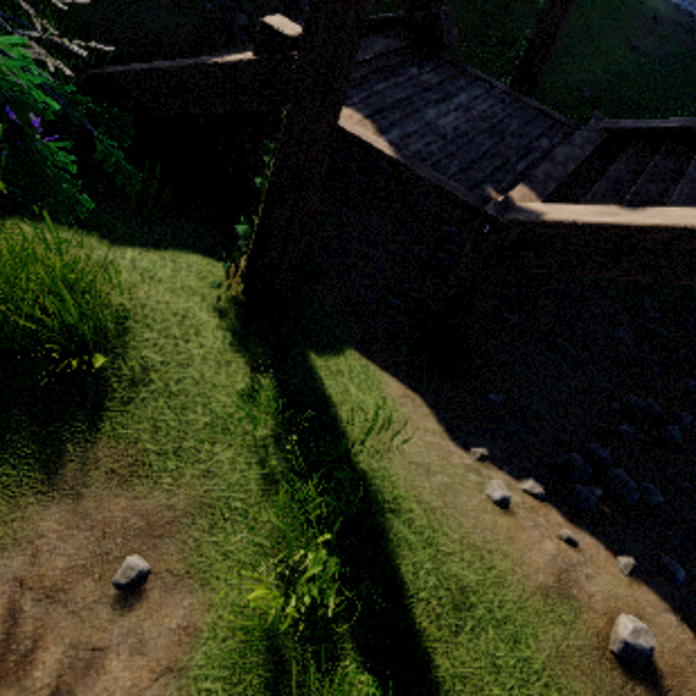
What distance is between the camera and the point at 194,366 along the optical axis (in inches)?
225

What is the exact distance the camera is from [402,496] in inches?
205

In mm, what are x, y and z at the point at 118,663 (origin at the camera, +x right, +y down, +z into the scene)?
(-1291, 1783, 4581)

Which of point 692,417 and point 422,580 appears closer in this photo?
point 422,580

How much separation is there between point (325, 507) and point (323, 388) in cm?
116

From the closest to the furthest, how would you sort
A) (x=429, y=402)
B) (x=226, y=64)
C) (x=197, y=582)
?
(x=197, y=582)
(x=429, y=402)
(x=226, y=64)

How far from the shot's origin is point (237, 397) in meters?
5.32

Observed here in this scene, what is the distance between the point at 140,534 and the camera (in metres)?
5.01

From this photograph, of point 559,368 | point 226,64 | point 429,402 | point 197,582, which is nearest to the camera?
point 197,582

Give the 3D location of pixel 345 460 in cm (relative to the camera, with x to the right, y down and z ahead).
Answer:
(1, 79, 541)

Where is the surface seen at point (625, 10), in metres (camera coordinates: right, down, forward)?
(8.73, -10.65, 20.84)

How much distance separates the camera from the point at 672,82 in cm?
1871

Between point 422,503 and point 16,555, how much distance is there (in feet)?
8.67

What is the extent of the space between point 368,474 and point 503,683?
1.59 metres

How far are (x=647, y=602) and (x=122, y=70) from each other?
7111 millimetres

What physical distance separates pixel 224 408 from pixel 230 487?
622 mm

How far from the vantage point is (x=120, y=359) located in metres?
5.67

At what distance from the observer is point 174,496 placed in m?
5.14

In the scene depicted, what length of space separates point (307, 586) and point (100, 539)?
4.54ft

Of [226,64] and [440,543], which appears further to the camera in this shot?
[226,64]

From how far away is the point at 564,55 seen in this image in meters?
16.4

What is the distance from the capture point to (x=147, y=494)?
5158 millimetres

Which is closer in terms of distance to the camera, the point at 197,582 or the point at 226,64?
the point at 197,582
